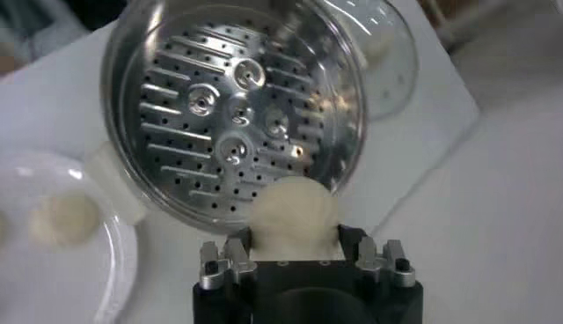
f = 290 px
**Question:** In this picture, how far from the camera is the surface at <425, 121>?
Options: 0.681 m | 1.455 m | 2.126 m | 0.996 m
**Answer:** 0.681 m

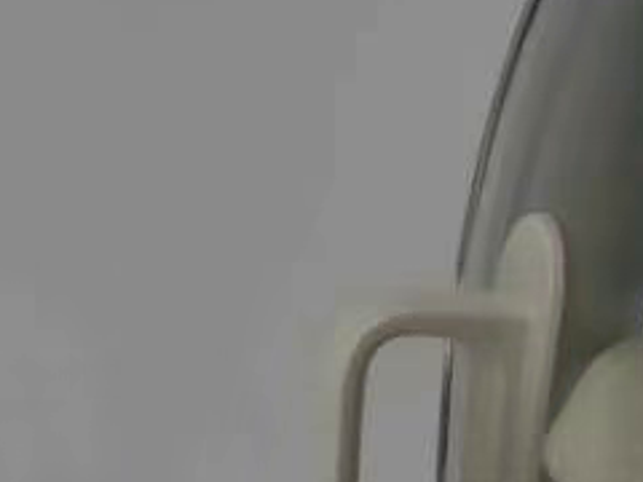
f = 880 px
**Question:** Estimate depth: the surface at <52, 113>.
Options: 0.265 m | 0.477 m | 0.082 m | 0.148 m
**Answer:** 0.477 m

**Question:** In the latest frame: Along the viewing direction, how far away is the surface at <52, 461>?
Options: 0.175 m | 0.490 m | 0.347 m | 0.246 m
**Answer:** 0.490 m

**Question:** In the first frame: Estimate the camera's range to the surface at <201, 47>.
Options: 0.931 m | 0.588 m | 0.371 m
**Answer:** 0.371 m

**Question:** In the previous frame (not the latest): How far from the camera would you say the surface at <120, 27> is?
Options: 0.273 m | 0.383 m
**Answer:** 0.273 m

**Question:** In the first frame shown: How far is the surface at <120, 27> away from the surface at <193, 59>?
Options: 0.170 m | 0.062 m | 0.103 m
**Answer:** 0.103 m

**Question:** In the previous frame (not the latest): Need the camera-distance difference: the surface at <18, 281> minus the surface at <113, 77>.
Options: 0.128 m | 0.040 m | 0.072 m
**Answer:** 0.128 m

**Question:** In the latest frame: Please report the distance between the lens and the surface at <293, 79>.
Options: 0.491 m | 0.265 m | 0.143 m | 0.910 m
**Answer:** 0.491 m

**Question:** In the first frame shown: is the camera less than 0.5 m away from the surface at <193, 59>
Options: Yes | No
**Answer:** Yes

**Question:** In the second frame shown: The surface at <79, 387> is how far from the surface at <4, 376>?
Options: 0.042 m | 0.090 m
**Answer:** 0.042 m

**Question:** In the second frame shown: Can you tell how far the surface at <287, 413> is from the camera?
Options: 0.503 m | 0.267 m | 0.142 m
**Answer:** 0.503 m

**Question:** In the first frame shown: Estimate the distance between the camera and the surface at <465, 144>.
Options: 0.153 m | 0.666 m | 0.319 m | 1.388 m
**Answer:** 0.666 m

